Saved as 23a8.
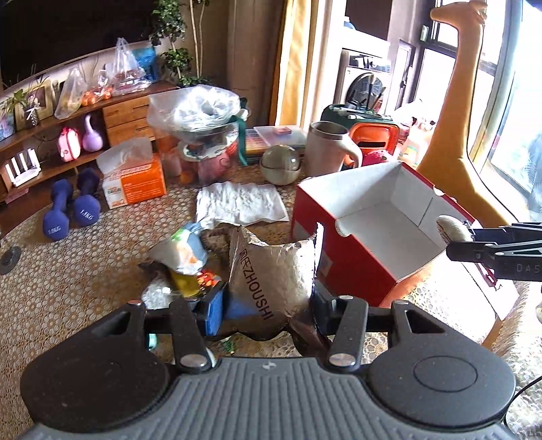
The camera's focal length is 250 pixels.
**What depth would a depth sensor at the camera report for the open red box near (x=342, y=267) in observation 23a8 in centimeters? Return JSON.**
{"estimate_cm": 32.9}

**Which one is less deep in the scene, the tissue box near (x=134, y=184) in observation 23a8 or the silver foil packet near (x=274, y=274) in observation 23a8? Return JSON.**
{"estimate": "silver foil packet"}

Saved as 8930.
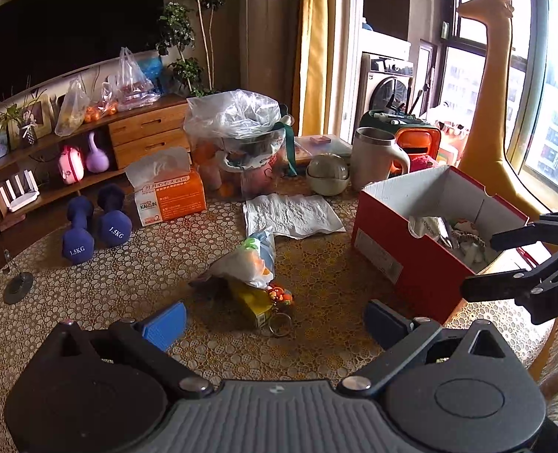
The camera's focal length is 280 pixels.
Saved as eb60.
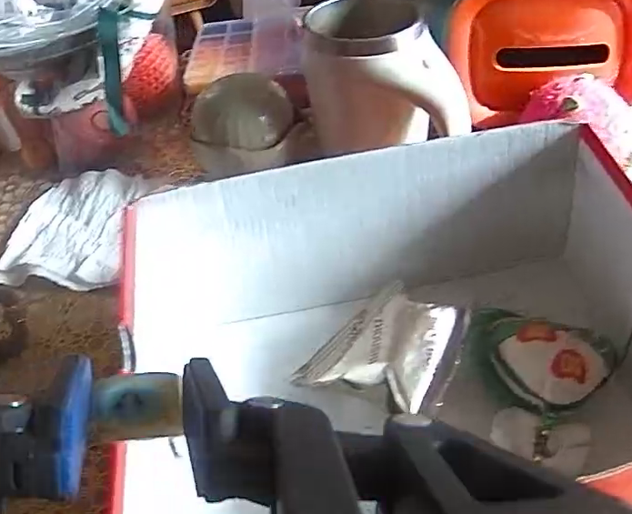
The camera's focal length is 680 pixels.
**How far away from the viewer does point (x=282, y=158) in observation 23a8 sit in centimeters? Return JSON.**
{"estimate_cm": 51.3}

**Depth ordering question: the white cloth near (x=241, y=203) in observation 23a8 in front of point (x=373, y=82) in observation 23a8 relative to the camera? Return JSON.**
{"estimate": true}

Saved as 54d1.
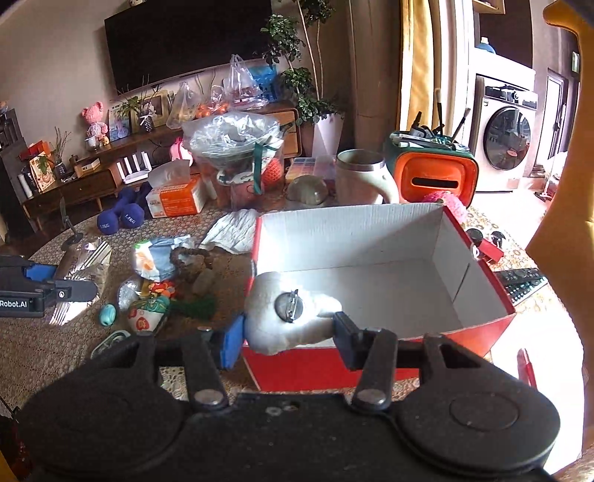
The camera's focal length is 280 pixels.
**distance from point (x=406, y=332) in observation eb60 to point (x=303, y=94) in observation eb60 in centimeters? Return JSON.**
{"estimate_cm": 28.8}

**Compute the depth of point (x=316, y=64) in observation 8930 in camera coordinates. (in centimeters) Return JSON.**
{"estimate_cm": 145.9}

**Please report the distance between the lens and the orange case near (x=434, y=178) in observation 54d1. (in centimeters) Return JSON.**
{"estimate_cm": 47.2}

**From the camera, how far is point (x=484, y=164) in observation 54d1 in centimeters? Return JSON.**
{"estimate_cm": 145.4}

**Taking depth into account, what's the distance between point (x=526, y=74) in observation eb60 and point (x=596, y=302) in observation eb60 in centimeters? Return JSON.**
{"estimate_cm": 19.7}

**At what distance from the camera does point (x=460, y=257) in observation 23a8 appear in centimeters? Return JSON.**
{"estimate_cm": 17.9}

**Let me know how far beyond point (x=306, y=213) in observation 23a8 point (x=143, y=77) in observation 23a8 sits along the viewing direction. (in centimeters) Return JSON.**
{"estimate_cm": 92.7}

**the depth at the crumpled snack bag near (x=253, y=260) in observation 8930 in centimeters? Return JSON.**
{"estimate_cm": 29.5}

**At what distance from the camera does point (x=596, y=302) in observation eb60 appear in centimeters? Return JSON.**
{"estimate_cm": 40.1}

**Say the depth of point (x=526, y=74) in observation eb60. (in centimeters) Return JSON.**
{"estimate_cm": 50.5}

